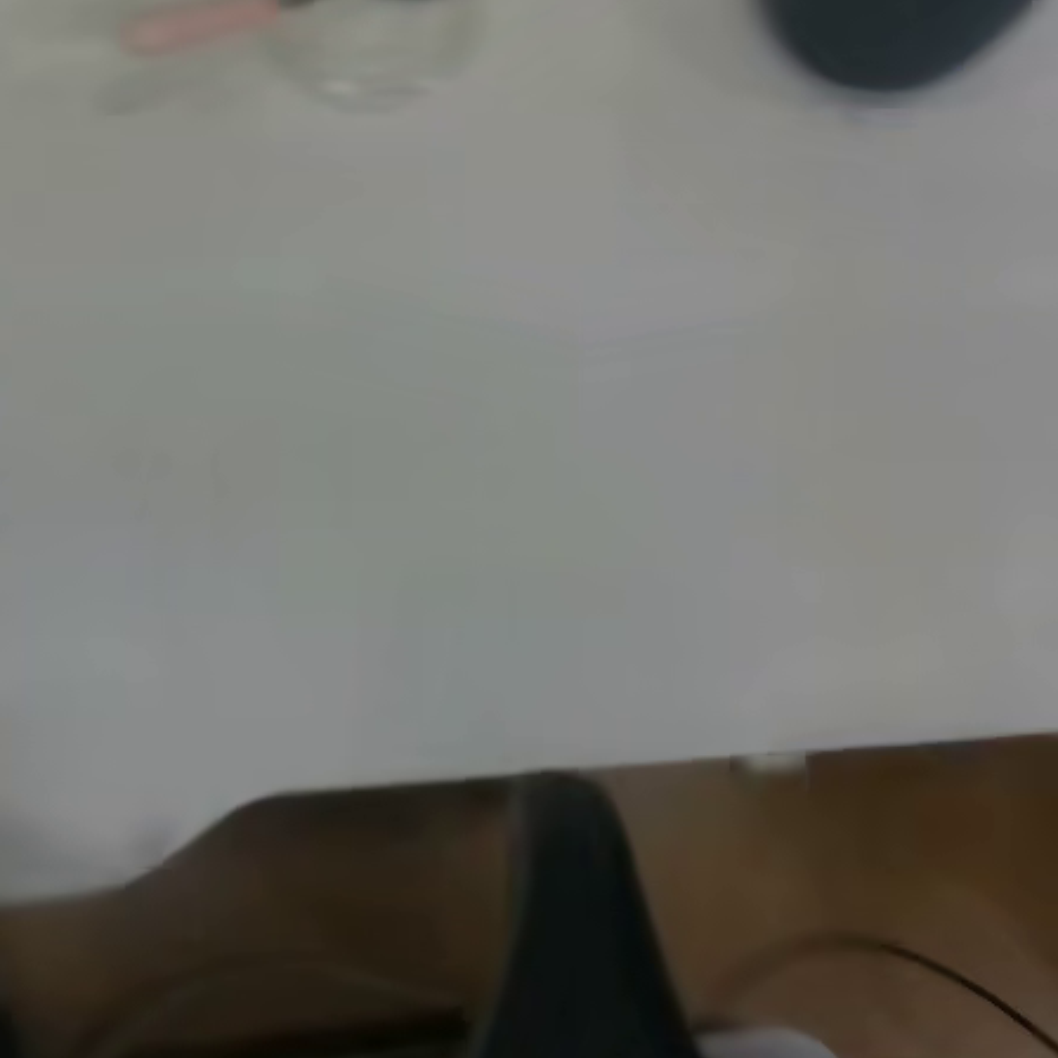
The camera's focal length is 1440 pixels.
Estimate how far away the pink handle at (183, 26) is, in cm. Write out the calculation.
Physical size ≈ 5.7 cm
Edge pixels: (124, 42), (277, 1)
Size in pixels = √((277 - 124)² + (42 - 1)²) = 158 px
Depth = focal length · physical size / size in pixels = 1440 · 5.7 / 158 = 51.9 cm
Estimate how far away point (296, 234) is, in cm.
50.6
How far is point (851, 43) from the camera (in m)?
0.53
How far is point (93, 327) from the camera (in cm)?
48.4
